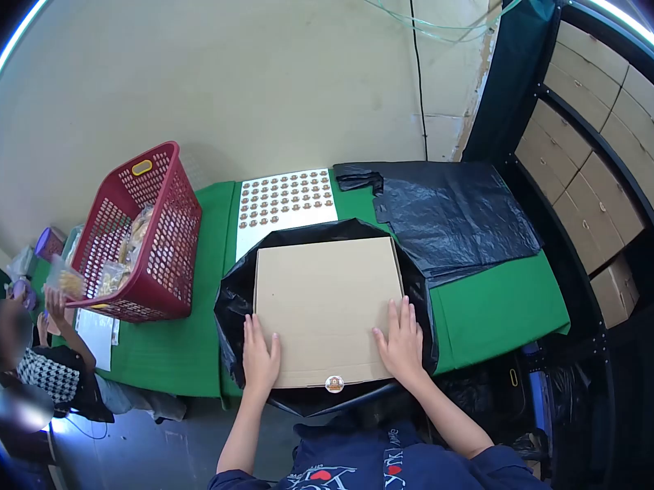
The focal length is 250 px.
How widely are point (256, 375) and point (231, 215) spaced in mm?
651

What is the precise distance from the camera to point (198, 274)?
30.12 inches

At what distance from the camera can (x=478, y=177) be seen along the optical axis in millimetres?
954

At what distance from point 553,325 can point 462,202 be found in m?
0.587

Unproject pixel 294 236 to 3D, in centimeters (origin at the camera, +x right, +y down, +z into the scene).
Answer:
(-8.2, -2.1, 62.9)

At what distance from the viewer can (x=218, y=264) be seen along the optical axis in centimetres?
78.1

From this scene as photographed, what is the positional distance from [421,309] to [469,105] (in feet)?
2.613

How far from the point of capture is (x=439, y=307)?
0.666m

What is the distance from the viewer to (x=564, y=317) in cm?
55.0

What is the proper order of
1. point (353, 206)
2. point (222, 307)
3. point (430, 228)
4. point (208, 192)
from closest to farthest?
point (222, 307) → point (430, 228) → point (353, 206) → point (208, 192)

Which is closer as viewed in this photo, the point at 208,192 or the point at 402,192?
the point at 402,192

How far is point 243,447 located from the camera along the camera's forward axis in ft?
1.010

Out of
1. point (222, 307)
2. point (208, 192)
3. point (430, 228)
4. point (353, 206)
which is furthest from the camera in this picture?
point (208, 192)

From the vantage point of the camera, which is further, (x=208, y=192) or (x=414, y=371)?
(x=208, y=192)

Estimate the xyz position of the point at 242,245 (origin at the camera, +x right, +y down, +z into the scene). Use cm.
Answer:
(-28.7, 0.1, 82.1)

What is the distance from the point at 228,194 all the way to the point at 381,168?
2.076ft

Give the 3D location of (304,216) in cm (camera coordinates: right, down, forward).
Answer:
(-7.8, -10.0, 86.9)

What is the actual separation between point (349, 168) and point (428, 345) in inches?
29.44

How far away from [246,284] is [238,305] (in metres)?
0.056

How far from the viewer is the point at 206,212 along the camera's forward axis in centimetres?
92.7

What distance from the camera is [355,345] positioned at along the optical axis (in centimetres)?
44.3

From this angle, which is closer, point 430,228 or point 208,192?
point 430,228

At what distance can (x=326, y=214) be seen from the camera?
34.12 inches
